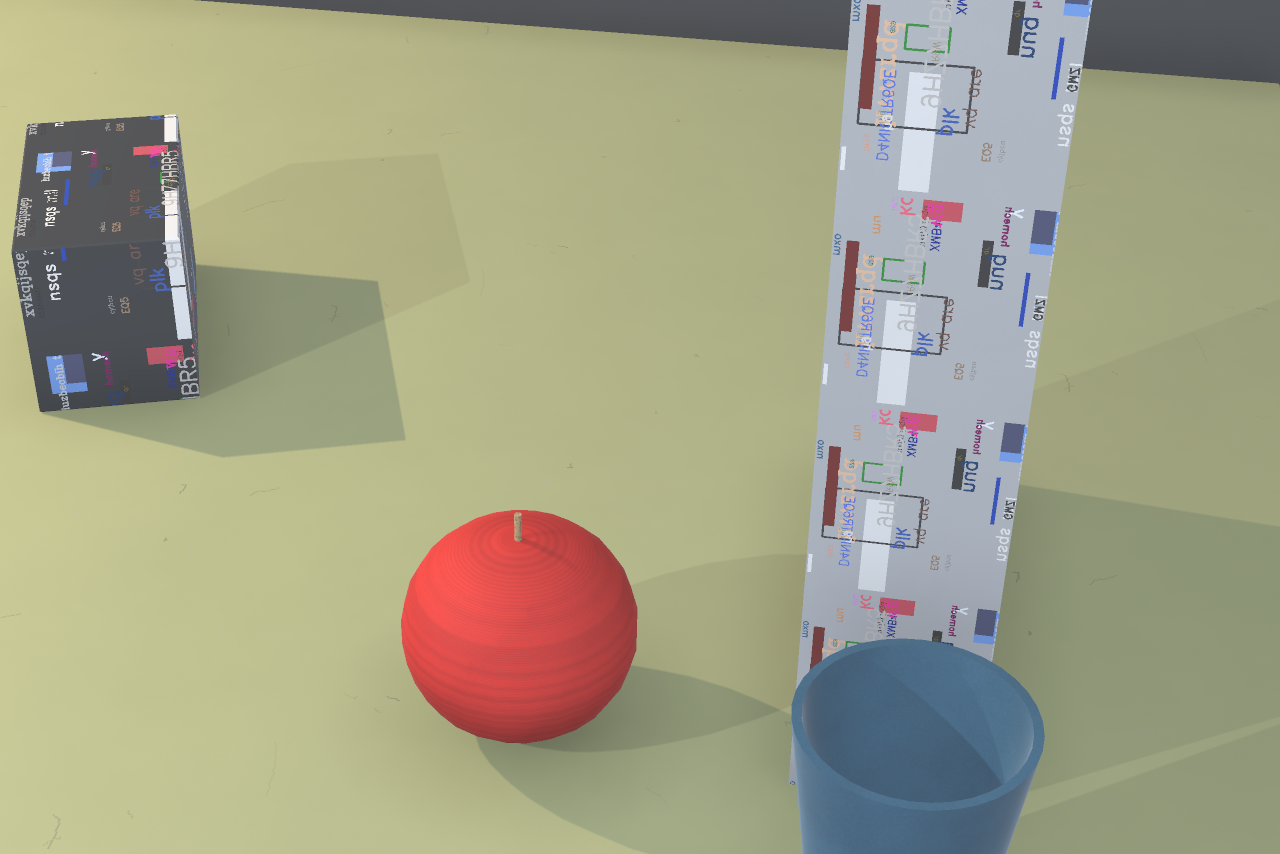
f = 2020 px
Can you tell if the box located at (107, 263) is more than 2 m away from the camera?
No.
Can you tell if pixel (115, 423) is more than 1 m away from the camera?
No.
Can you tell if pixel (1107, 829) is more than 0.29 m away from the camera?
Yes.
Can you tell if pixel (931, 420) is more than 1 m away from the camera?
No.
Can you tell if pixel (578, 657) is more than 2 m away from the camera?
No.
